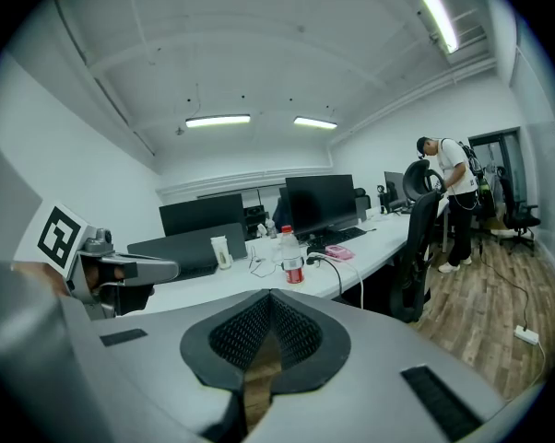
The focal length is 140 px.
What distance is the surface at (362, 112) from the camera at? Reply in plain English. Seen from the camera, the surface at (362, 112) lies at a depth of 2.8 m.
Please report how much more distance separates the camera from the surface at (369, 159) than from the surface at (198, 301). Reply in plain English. The surface at (369, 159) is farther from the camera than the surface at (198, 301) by 2.6 m.
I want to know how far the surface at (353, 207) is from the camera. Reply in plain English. The distance between the lens and the surface at (353, 207) is 1.1 m.
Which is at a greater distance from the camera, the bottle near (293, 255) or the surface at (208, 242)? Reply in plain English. Of the bottle near (293, 255) and the surface at (208, 242), the one farther from the camera is the surface at (208, 242).
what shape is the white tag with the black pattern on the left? It's a flat square.
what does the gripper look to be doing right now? It's being held out in front of an office desk with its jaws not visibly holding anything, so the exact task isn't clear.
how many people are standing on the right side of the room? Just one
